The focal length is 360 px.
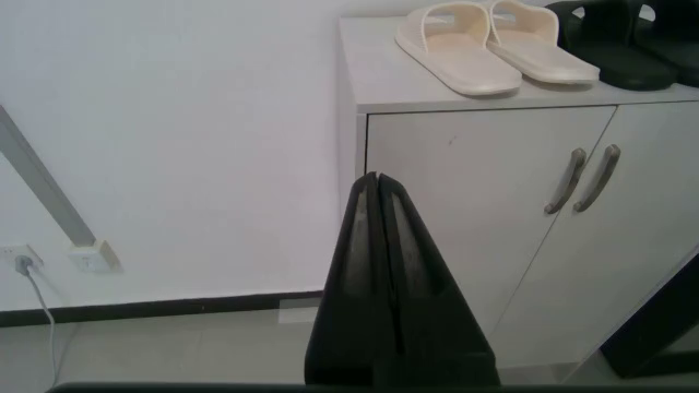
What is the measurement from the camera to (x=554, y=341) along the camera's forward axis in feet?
2.044

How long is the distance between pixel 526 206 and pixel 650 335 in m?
0.583

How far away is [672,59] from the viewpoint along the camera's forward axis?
1.071 feet

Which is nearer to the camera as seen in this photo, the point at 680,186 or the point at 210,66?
the point at 680,186

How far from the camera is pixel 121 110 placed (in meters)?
0.538

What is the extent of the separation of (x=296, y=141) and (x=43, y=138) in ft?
1.293

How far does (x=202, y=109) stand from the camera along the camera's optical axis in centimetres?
54.9

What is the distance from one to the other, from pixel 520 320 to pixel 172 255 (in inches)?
26.52

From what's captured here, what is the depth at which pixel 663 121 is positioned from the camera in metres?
0.331

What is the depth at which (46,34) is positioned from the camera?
0.465 metres

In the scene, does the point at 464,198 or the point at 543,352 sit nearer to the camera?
the point at 464,198

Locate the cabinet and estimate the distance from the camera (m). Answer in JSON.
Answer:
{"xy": [481, 186], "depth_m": 0.355}

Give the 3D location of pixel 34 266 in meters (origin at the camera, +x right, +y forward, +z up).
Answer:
(-0.652, 0.734, -0.138)

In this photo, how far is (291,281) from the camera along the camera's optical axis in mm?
838

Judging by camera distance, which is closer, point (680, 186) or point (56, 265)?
point (680, 186)

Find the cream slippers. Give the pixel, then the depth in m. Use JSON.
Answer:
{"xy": [492, 44], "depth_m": 0.346}

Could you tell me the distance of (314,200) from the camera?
2.224 feet

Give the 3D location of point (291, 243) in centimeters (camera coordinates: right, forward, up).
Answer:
(-12.1, 75.4, -9.2)

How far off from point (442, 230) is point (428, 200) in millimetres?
53
